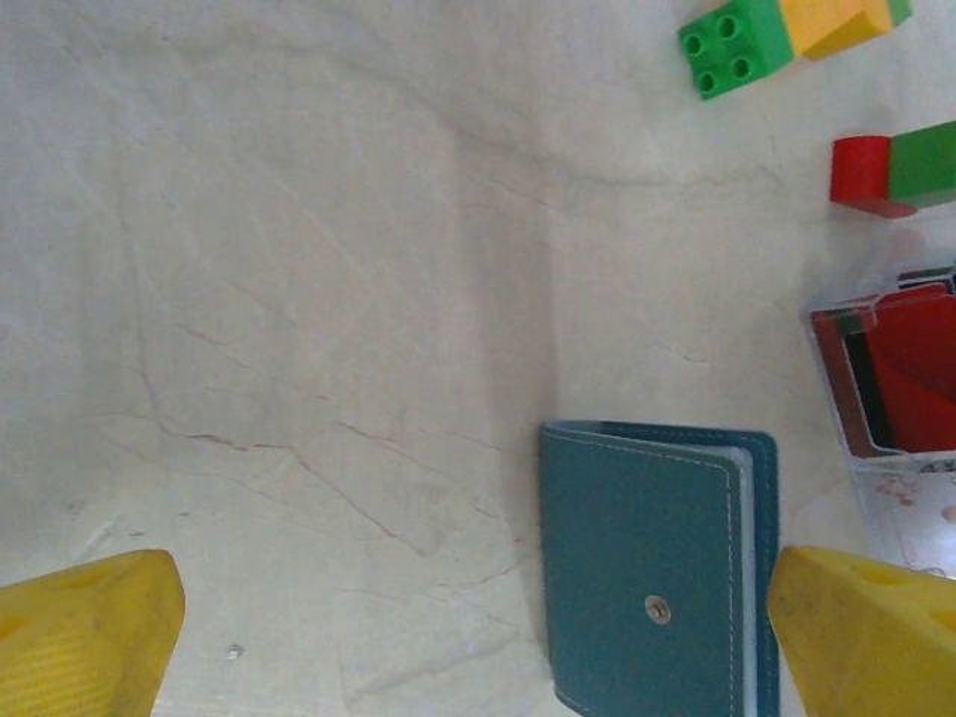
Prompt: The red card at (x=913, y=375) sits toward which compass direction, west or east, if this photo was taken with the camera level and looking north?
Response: east

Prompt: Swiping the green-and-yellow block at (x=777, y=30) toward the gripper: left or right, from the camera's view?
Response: left

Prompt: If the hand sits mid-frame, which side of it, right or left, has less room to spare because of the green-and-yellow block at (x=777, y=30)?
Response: right

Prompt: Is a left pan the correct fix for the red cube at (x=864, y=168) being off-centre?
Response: no

